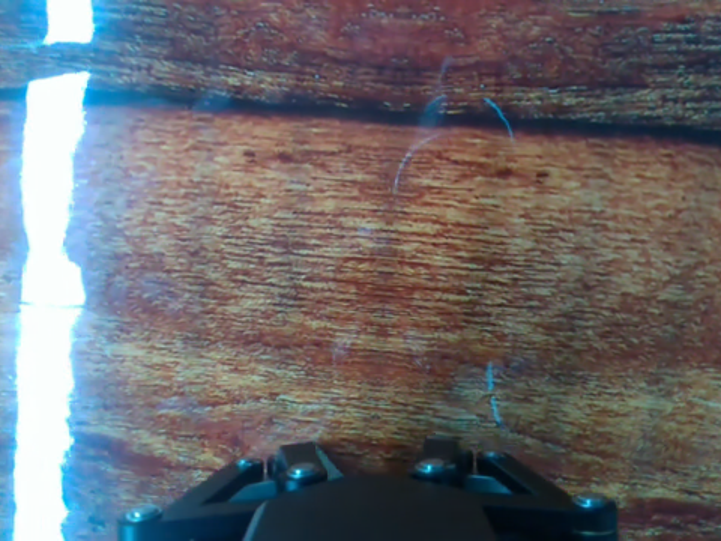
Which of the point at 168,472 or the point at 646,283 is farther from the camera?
the point at 168,472

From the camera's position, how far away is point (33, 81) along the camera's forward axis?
0.932 feet

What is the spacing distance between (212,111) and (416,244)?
9.9cm

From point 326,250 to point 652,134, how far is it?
13.5 centimetres

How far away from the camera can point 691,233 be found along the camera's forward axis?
0.857 ft

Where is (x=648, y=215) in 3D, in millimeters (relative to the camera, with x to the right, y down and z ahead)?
(112, -21, 262)

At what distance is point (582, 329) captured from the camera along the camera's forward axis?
27.6 cm

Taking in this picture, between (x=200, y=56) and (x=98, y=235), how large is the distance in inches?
3.49

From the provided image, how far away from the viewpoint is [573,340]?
0.912ft

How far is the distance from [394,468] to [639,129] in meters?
0.174

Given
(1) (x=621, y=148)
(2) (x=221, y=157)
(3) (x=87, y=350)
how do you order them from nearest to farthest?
(1) (x=621, y=148)
(2) (x=221, y=157)
(3) (x=87, y=350)

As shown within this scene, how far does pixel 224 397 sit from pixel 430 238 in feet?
0.384

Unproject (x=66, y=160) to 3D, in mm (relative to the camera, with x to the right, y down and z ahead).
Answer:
(-123, -46, 290)

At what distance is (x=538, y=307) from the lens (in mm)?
277

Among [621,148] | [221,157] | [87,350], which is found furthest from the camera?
[87,350]

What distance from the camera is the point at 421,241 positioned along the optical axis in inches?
10.90

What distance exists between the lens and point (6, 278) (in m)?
0.307

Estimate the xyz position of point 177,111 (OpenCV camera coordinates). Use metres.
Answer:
(-0.074, -0.064, 0.278)

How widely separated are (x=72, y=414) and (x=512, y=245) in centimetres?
21.3

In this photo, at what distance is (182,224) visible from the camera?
0.949 feet

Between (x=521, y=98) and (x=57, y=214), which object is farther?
(x=57, y=214)

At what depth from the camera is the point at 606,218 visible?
265 millimetres

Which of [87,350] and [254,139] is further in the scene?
[87,350]
